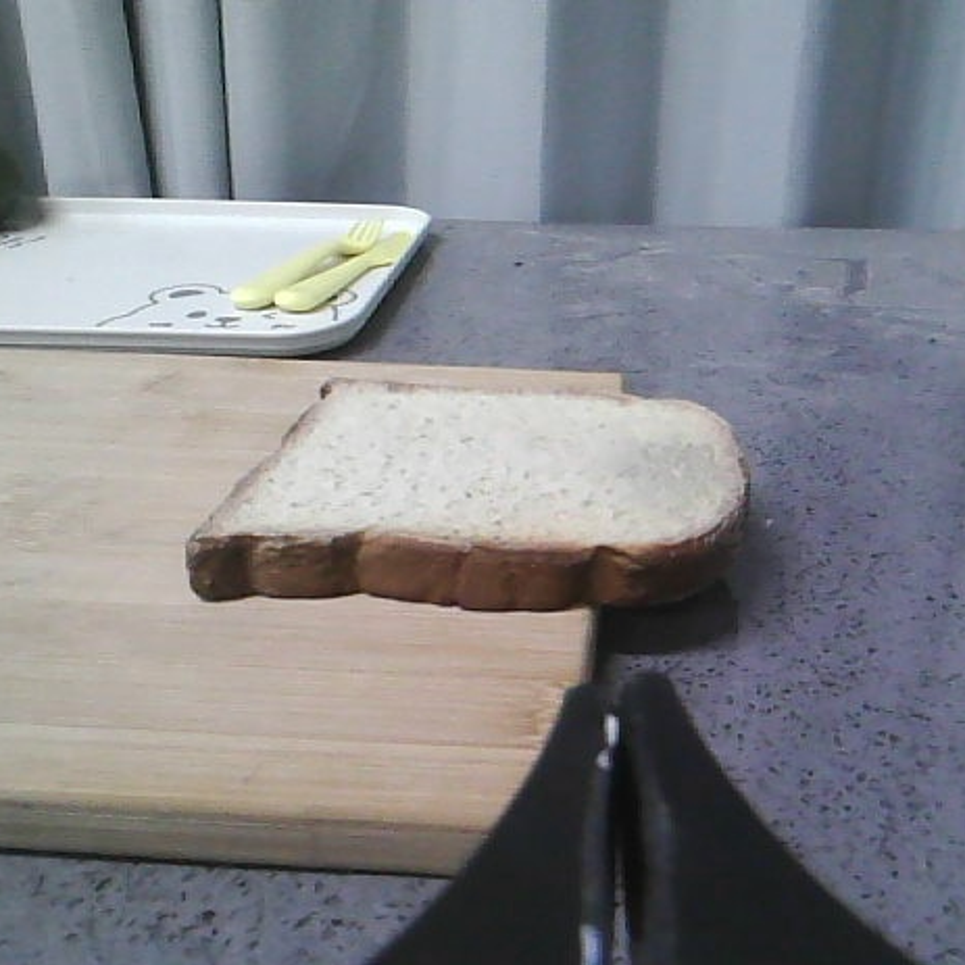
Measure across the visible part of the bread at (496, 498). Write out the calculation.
Real size ≈ 13.8 cm
Opposite edges: (234, 489), (747, 508)
Size in pixels = √((747 − 234)² + (508 − 489)²) = 513 px
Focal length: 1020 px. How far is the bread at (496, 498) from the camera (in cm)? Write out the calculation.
Distance = focal length × real size / size in pixels = 1020 × 13.8 / 513 = 27.4 cm
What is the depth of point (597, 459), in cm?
29.9
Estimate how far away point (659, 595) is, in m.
0.261
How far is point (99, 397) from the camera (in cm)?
37.5
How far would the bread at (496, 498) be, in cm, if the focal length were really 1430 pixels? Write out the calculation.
Distance = focal length × real size / size in pixels = 1430 × 13.8 / 513 = 38.5 cm
